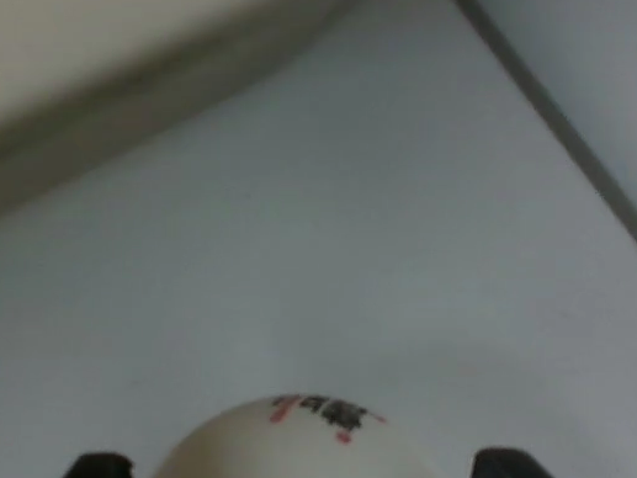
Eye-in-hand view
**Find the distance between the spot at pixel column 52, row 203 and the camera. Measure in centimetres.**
About 15.8 centimeters from the camera.

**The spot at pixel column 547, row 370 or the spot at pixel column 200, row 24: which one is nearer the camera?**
Closer: the spot at pixel column 200, row 24

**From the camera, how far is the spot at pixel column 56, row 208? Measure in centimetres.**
Depth: 15.7 centimeters.

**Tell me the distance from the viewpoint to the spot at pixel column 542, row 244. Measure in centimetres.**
Maybe 16.6 centimeters.

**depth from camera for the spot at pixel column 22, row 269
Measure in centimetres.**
Around 15.4 centimeters.

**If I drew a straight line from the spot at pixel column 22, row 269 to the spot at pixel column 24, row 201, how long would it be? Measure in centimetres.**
Approximately 1.0 centimeters.

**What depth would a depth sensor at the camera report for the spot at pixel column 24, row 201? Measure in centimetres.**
Roughly 15.6 centimeters.

